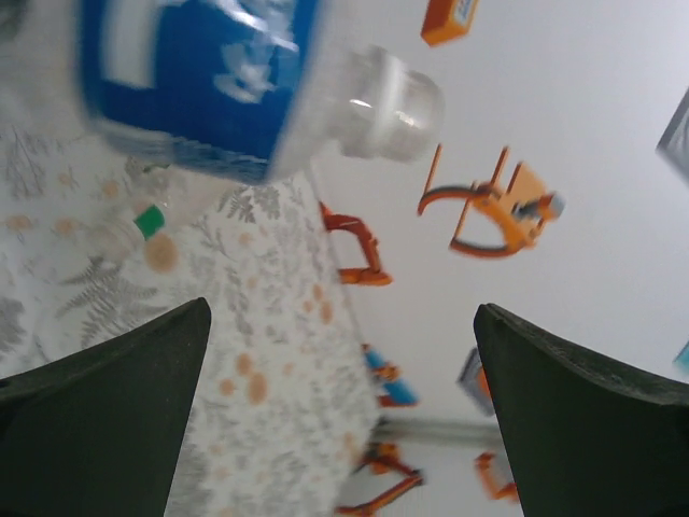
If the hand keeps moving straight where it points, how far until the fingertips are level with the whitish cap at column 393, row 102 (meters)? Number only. 0.025
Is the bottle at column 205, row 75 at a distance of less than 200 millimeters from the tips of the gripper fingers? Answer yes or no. Yes.
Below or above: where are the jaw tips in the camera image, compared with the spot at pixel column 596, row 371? Above.
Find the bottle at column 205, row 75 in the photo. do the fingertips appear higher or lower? Lower.
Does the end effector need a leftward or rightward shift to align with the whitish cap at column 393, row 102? right
